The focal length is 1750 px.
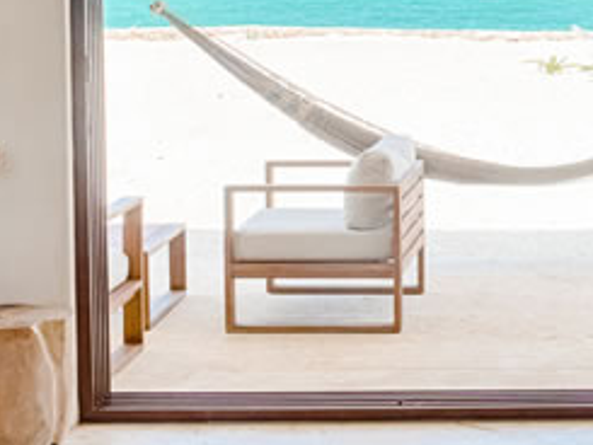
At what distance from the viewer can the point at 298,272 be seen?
5484 millimetres

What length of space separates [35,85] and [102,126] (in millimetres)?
231

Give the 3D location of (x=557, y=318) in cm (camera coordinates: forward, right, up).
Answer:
(570, 85, -32)

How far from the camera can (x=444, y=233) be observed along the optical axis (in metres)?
8.04

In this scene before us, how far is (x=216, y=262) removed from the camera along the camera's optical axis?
7141 mm

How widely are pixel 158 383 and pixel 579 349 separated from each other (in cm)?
124

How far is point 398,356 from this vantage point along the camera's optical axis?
5238mm

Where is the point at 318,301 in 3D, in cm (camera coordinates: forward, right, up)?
(618, 8, -27)

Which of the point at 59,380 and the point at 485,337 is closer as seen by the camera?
the point at 59,380

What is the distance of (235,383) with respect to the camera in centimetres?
490

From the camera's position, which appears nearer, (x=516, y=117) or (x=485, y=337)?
(x=485, y=337)

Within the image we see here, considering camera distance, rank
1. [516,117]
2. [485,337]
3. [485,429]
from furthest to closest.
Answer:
[516,117], [485,337], [485,429]

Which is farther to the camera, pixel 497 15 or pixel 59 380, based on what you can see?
pixel 497 15

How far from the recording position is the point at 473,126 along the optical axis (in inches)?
543

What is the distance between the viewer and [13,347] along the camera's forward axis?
13.3ft

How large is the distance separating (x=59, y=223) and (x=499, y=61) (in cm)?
1099

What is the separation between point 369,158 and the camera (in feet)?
18.1

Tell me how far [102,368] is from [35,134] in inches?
23.4

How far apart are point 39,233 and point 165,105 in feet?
33.9

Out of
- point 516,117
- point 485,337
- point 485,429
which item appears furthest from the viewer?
point 516,117

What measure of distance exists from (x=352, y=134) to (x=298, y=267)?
67.8 inches

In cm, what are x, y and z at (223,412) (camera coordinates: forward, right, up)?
(433, -17, -46)

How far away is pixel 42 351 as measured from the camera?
4097mm
